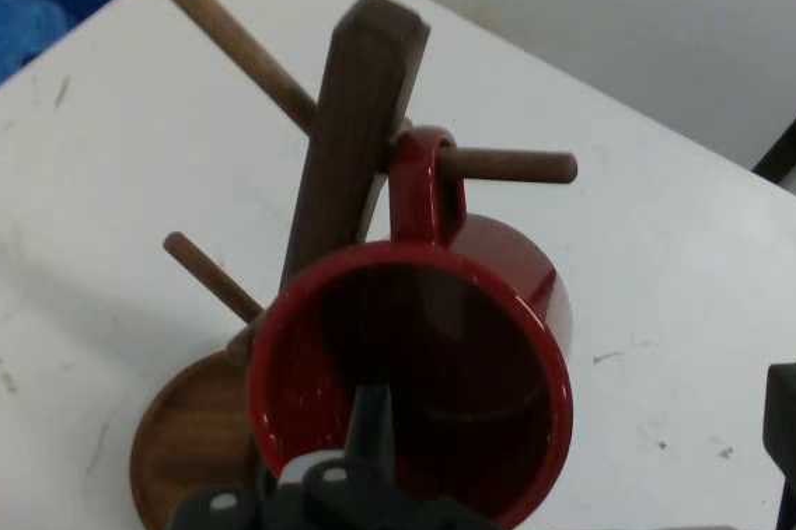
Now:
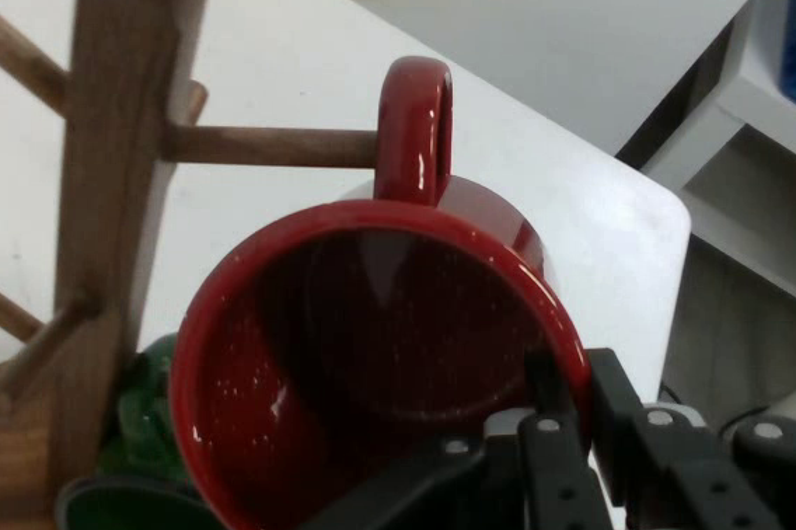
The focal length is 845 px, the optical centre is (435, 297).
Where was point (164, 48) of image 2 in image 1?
[394, 80]
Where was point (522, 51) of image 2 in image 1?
[652, 73]
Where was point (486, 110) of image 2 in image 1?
[622, 130]
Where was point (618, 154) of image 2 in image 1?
[755, 169]
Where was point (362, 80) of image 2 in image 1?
[504, 106]
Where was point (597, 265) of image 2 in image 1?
[734, 276]
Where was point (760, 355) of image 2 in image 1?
out of view
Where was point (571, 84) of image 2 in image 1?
[702, 104]
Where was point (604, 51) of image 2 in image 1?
[737, 70]
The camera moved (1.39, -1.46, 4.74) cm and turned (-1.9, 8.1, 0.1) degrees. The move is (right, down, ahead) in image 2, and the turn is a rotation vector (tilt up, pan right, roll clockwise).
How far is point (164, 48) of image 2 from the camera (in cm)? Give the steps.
In image 1: (394, 80)
Lens distortion: small
Corrected for the turn = (394, 80) rotated by (1.9, -8.1, -0.1) degrees = (271, 46)
Shift in x = 271 - 164 = 107 px
Pixels from centre = 271 - 435 = -164 px
Depth = (focal length × move right - pixels from centre × move ahead) / shift = (845 × 1.39 - (-164) × 4.74) / 107 = (1174.55 - (-777.36)) / 107 = 1951.91 / 107 = 18.2 cm
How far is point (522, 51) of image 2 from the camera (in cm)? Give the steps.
In image 1: (652, 73)
Lens distortion: small
Corrected for the turn = (652, 73) rotated by (1.9, -8.1, -0.1) degrees = (529, 49)
Shift in x = 529 - 522 = 7 px, too small to triangulate
Depth ≈ 115.0 cm
